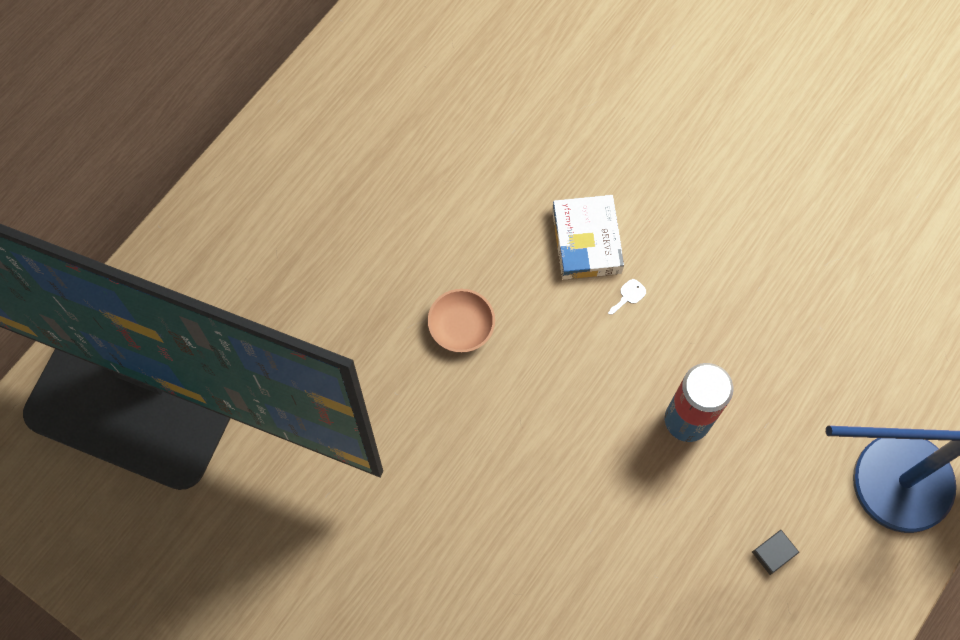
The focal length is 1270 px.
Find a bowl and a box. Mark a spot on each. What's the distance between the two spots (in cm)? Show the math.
Bowl: at (461, 320), depth ≈ 147.0 cm
Box: at (587, 237), depth ≈ 148.2 cm
Gap in the image plane ≈ 17.6 cm
Depth gap = 148.2 − 147.0 = 1.2 cm
Total distance = √(gap in the image plane² + depth gap²) = √(17.6² + 1.2²) = 17.6 cm
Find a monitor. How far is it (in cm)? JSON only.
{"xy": [171, 362], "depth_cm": 119.5}
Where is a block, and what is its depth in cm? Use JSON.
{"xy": [775, 552], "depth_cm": 137.1}
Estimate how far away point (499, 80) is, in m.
1.582
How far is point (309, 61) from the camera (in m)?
1.589
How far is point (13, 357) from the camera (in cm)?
213.8
